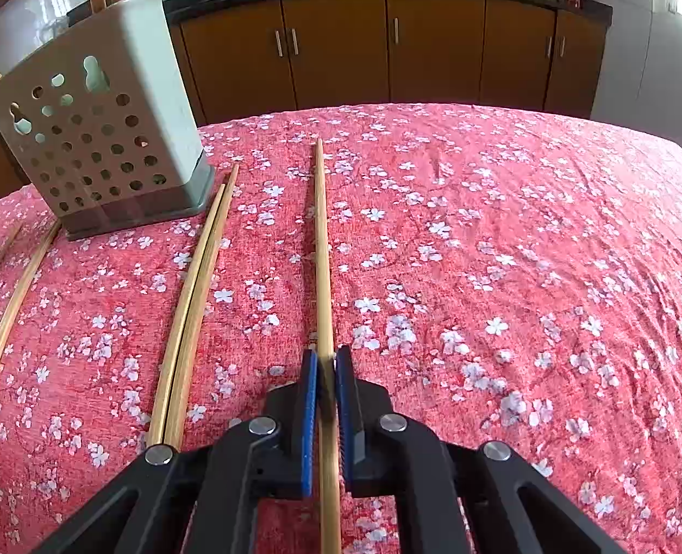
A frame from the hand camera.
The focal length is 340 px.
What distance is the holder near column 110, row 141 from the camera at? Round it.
around 15 centimeters
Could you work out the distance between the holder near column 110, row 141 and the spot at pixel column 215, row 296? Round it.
around 11 centimeters
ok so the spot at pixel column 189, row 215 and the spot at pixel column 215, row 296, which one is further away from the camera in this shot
the spot at pixel column 189, row 215
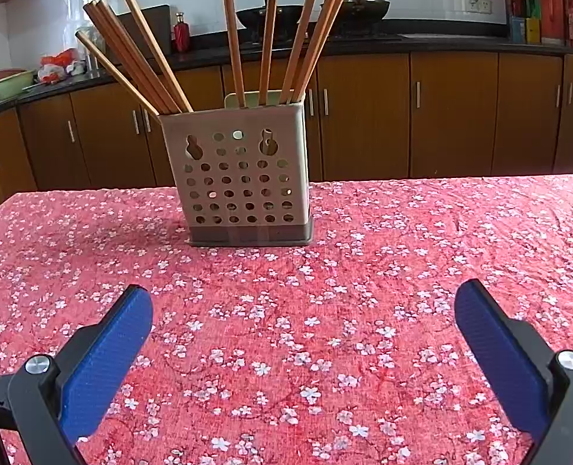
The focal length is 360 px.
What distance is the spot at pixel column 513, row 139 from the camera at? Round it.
around 140 centimeters
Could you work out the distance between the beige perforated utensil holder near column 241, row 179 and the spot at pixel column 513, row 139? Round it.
around 156 centimeters
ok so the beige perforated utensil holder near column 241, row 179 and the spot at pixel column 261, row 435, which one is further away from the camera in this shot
the beige perforated utensil holder near column 241, row 179
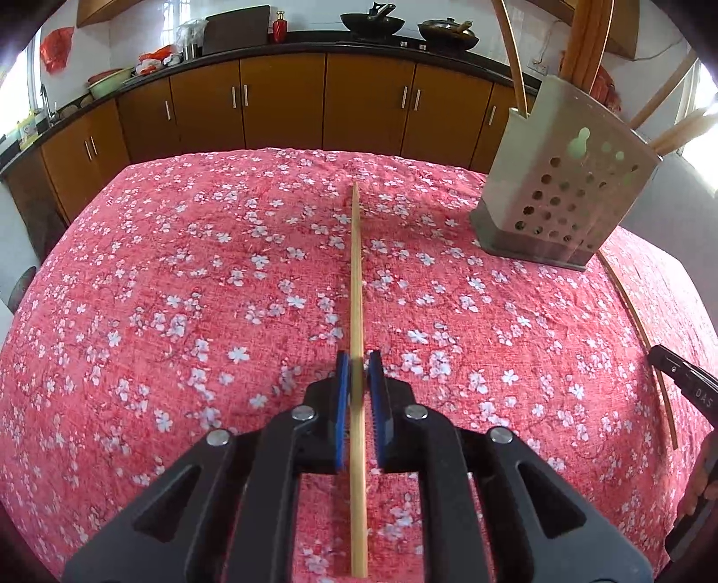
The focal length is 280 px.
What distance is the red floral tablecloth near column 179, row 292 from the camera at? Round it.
around 15 centimeters
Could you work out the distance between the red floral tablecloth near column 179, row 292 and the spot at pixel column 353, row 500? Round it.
around 15 centimeters
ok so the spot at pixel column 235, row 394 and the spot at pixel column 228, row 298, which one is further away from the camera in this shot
the spot at pixel column 228, row 298
